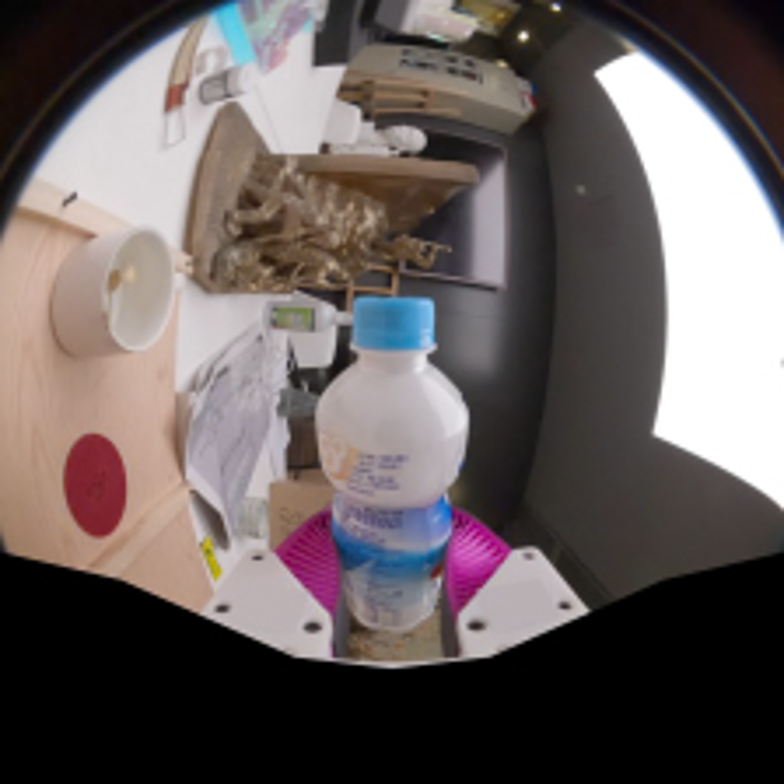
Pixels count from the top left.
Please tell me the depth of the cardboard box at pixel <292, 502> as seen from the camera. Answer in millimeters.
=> About 744 mm from the camera.
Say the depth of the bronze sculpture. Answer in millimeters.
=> That's 345 mm.
